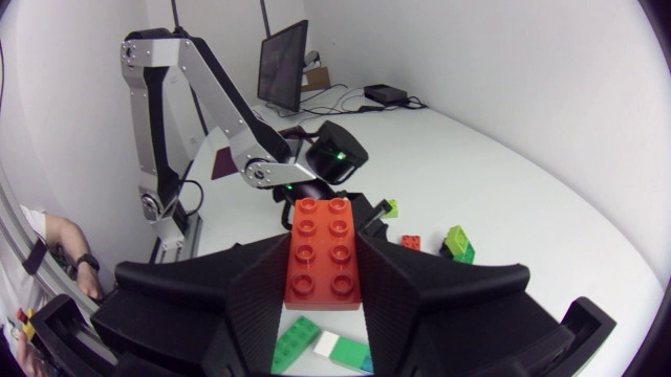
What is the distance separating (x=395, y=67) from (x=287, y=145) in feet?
3.313

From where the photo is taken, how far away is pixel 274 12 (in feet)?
6.817

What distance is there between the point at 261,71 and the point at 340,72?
0.800 metres

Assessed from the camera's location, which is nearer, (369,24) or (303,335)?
(303,335)

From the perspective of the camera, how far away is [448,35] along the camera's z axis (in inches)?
26.02

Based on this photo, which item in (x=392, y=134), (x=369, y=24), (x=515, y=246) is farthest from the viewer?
(x=369, y=24)

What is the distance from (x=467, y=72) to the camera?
25.99 inches

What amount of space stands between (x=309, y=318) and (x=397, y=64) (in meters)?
1.139

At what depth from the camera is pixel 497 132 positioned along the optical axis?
0.619m

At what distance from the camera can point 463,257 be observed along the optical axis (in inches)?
11.42

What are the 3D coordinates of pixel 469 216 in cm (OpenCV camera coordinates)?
(27.4, 7.6, 39.5)

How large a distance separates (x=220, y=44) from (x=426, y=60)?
224.1 centimetres

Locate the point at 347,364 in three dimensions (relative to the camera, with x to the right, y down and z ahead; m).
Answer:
(0.023, 0.207, 0.201)

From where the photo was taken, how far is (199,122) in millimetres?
2513

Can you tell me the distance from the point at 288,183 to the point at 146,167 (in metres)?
0.277

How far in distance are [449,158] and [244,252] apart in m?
0.623

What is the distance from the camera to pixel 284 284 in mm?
93

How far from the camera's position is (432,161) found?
577 mm

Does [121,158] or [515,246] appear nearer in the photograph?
[515,246]

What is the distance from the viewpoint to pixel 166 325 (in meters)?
0.031

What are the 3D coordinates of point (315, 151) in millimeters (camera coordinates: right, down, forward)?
(-13, -29, 275)

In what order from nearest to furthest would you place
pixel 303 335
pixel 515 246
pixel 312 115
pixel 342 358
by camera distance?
pixel 342 358 → pixel 303 335 → pixel 515 246 → pixel 312 115

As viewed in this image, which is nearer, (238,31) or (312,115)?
(312,115)
